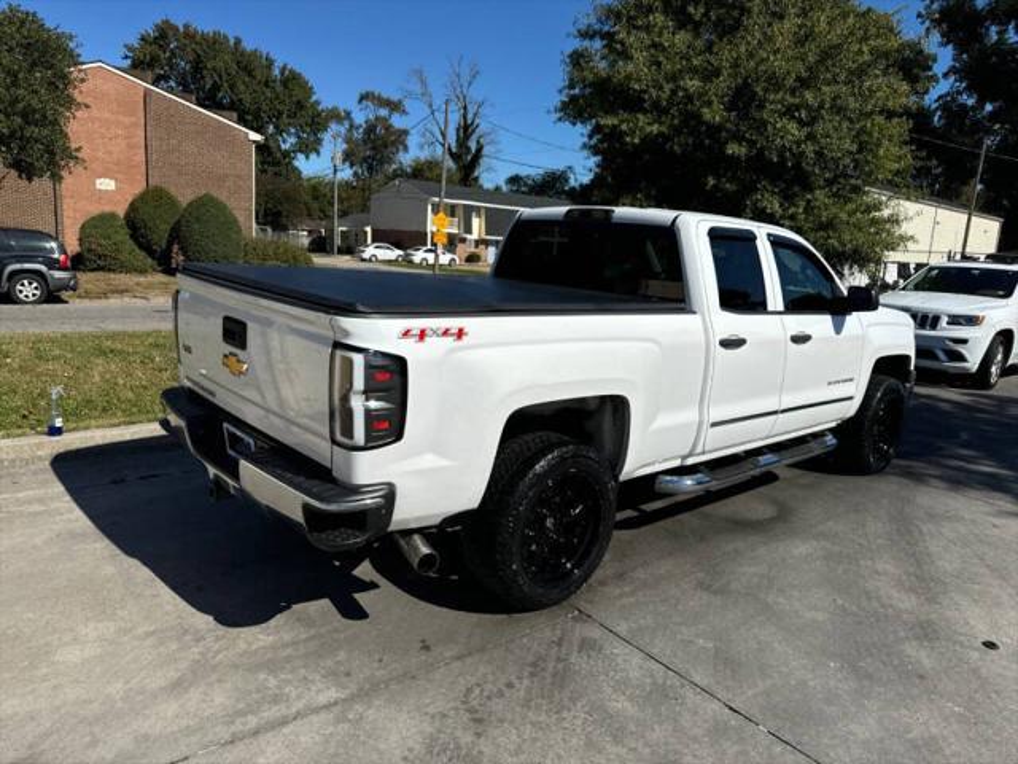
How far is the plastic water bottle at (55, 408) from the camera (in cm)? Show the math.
Edges: (55, 386), (55, 436)
Physical span: about 37.1 cm
Span in the image = 436 - 386 = 50 px
Focal length: about 770 px
Distance from the camera = focal length * physical span / span in the image = 770 * 37.1 / 50 = 571.3 cm
